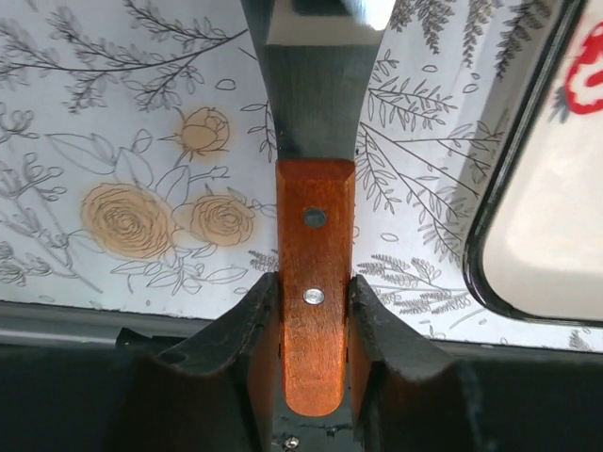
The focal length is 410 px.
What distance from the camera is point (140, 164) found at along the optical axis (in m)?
0.163

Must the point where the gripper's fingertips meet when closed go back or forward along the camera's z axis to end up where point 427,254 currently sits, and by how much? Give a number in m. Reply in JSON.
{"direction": "forward", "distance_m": 0.033}

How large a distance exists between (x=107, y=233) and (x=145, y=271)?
0.025 meters

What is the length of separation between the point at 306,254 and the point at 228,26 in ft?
0.260

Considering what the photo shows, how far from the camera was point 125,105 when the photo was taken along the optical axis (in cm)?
15.0

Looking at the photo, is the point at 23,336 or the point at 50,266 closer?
the point at 50,266

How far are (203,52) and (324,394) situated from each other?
0.435 feet

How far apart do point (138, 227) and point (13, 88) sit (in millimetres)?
67

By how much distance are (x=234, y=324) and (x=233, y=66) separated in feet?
0.300

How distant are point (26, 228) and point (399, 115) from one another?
0.544 feet

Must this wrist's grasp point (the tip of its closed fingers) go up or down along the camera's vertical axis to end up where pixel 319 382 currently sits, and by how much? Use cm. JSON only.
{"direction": "down", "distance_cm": 4.0}

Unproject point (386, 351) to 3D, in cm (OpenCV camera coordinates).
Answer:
(1.6, 2.4, 7.6)

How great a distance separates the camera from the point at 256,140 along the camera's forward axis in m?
0.156

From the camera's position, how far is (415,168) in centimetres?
15.9

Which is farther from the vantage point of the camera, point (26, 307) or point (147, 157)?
point (26, 307)

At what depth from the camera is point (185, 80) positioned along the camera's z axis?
14.4 centimetres

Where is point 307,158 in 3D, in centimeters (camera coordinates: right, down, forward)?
(0.2, -1.9, 11.5)

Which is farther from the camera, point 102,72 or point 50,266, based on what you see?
point 50,266

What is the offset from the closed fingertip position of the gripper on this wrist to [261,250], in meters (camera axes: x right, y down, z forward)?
(-0.022, -0.009, 0.035)

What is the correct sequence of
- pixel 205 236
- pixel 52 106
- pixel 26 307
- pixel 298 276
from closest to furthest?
pixel 298 276, pixel 52 106, pixel 205 236, pixel 26 307

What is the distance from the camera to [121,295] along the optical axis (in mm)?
203

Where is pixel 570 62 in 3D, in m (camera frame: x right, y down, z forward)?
(0.090, -0.055, 0.132)

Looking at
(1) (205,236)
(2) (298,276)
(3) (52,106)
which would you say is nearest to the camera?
(2) (298,276)

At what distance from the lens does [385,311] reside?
103mm

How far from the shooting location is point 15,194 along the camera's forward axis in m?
0.172

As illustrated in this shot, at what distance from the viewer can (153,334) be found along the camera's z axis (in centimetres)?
21.8

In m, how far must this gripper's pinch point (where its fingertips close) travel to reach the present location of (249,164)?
0.052
